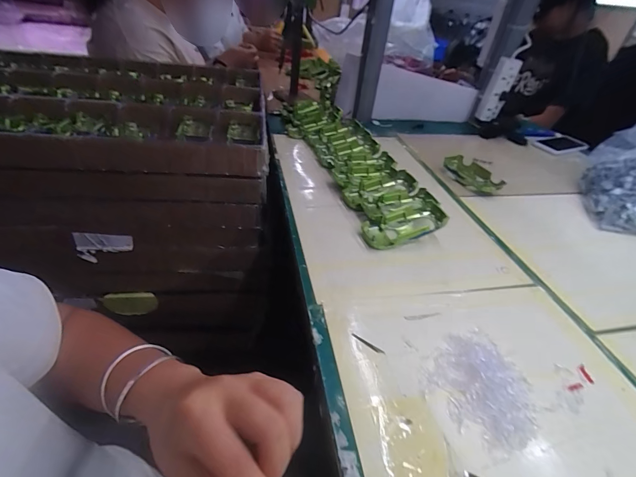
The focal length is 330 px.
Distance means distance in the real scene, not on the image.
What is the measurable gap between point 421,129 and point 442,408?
796 mm

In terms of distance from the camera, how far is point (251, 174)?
0.523 metres

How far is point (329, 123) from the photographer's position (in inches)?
31.20

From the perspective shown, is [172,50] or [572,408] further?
[172,50]

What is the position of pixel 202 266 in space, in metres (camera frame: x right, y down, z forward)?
(-0.217, 0.052, 0.620)

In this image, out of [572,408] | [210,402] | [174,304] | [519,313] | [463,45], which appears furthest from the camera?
[463,45]

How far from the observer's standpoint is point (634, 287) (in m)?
0.489

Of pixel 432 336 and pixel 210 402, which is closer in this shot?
pixel 210 402

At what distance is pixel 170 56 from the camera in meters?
0.871

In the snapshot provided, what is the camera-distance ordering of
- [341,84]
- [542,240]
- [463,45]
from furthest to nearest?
[463,45] > [341,84] > [542,240]

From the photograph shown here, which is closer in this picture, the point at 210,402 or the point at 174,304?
the point at 210,402

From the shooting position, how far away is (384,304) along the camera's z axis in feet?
1.358

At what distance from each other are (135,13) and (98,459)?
3.152 ft

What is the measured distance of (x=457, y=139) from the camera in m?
0.894

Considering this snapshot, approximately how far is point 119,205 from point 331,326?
397 mm

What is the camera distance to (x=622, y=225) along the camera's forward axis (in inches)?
23.47

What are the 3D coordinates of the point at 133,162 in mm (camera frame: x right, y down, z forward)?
(-272, -111, 485)

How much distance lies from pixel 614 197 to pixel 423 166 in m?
0.353

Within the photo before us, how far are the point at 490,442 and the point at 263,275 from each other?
1.467 feet

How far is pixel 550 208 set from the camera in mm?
652

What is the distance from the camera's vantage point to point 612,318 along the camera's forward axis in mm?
434

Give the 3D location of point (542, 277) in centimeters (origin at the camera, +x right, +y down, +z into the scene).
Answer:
(33.2, 5.7, 48.7)

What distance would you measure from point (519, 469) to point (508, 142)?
85.2 centimetres
